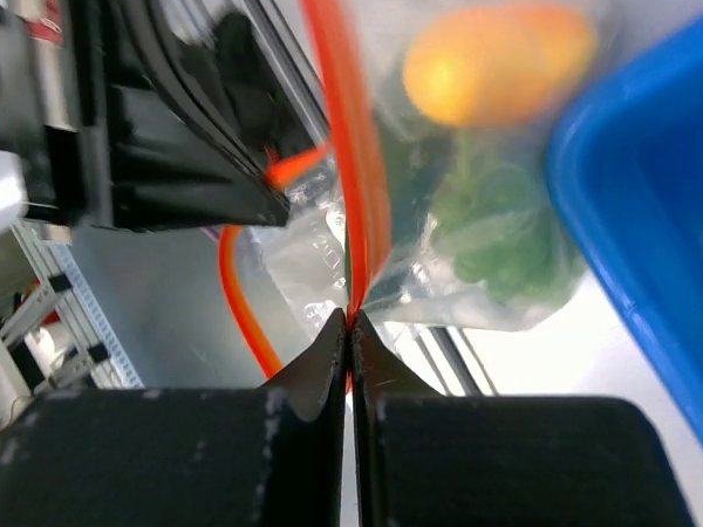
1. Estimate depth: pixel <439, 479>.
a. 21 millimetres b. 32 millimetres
b
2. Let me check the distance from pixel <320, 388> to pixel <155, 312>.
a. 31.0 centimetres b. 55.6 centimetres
b
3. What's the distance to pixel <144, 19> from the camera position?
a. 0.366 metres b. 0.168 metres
b
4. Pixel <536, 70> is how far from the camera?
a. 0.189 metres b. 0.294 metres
b
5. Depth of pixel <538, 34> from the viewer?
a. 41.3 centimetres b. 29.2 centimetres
b
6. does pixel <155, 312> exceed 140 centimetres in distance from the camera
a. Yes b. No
b
